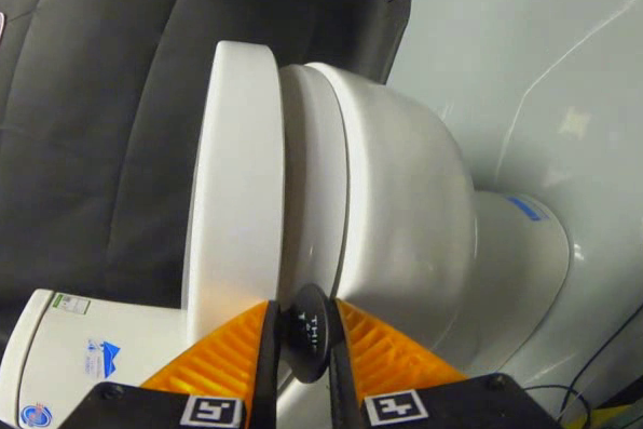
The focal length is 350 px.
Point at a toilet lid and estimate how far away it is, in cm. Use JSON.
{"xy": [240, 163], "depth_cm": 12.8}
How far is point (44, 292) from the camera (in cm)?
41.0
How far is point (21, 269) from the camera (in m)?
0.718
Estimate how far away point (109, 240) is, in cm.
76.5
